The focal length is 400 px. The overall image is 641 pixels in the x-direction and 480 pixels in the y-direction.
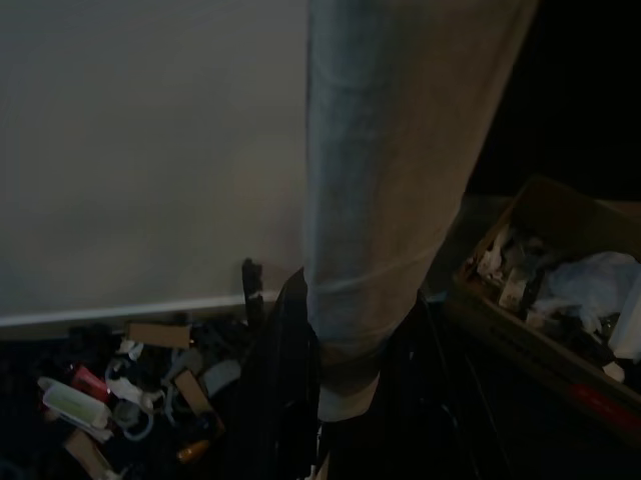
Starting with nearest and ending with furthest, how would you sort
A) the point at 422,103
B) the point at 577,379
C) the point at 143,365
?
the point at 422,103, the point at 577,379, the point at 143,365

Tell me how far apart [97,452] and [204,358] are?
0.671 ft

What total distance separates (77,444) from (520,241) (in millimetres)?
782

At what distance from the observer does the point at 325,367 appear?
2.98 inches

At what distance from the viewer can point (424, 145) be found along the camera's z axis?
2.60 inches

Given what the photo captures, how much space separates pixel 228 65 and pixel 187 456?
52.0cm

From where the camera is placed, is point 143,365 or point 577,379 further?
point 143,365

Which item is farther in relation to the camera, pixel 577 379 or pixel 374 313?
pixel 577 379

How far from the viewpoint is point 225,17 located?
0.295 m

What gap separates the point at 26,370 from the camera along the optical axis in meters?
0.636

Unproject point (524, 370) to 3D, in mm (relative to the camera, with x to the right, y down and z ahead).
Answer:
(304, 193, 597)

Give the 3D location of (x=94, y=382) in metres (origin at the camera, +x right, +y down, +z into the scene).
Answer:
(-0.359, 0.225, 0.635)

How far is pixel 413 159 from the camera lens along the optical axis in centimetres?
6.8

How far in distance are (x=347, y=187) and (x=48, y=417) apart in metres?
0.757

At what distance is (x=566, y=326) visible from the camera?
59.1 centimetres

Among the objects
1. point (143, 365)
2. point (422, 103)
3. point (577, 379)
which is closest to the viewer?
point (422, 103)

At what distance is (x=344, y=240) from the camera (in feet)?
0.207

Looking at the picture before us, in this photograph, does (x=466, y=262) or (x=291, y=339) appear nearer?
(x=291, y=339)

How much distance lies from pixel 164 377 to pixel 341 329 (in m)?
0.642

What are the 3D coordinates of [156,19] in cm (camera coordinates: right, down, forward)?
(-12.0, -16.3, 29.3)

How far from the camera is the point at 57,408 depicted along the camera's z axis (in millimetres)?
603

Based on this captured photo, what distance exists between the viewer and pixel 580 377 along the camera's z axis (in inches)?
19.82

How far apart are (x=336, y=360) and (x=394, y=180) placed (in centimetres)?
3.5
